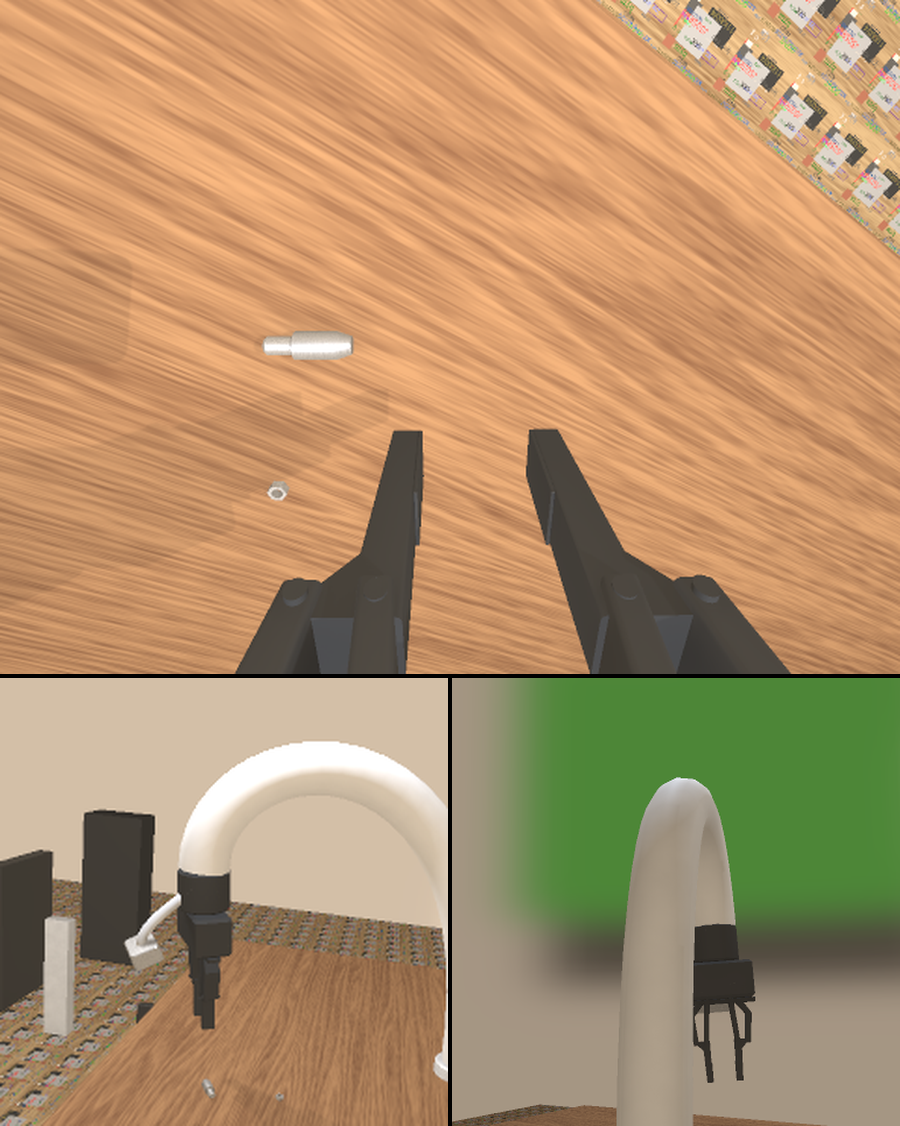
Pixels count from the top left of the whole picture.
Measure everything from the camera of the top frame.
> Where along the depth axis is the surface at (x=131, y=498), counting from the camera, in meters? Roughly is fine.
0.23 m
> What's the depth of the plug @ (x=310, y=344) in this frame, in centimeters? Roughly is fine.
18 cm
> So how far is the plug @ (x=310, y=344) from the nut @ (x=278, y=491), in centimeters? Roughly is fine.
11 cm
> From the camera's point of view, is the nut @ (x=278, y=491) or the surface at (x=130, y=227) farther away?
the nut @ (x=278, y=491)
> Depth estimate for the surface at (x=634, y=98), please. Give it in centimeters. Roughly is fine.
16 cm
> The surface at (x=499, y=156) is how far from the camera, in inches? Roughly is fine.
7 in
